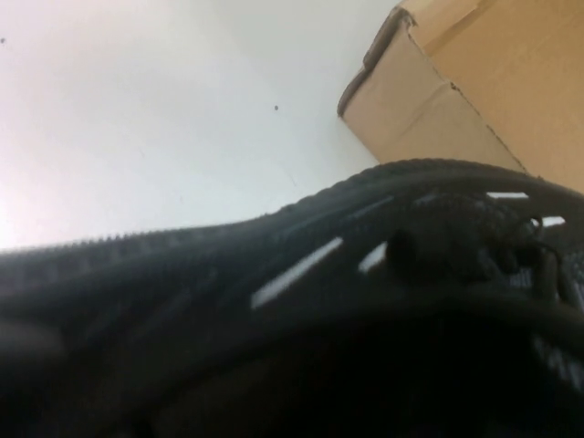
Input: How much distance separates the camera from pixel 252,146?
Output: The distance from the camera to pixel 252,146 is 34.9 centimetres.
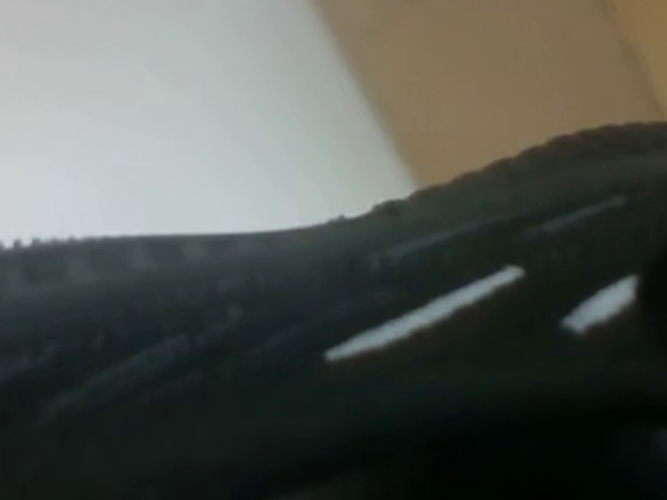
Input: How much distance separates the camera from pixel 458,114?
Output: The distance from the camera to pixel 458,114 is 31.0 centimetres.
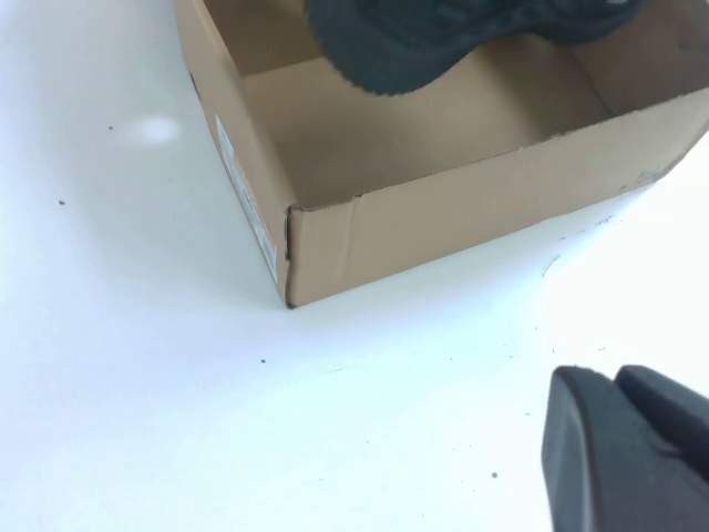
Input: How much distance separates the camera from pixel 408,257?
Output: The distance from the camera to pixel 408,257 is 45.0 centimetres.
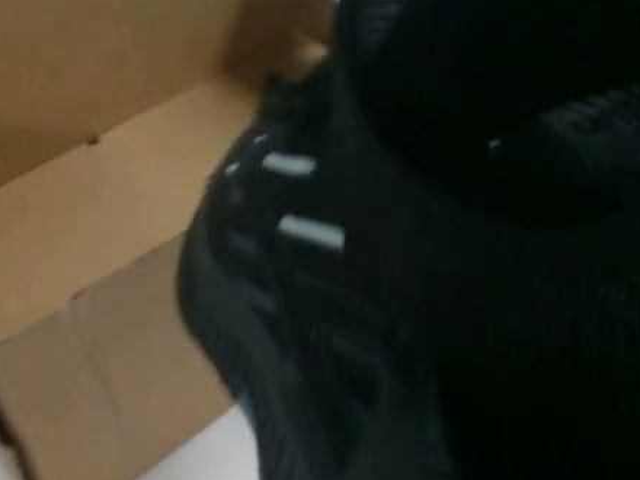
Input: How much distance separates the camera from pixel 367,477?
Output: The distance from the camera to pixel 367,477 is 7.8 centimetres.
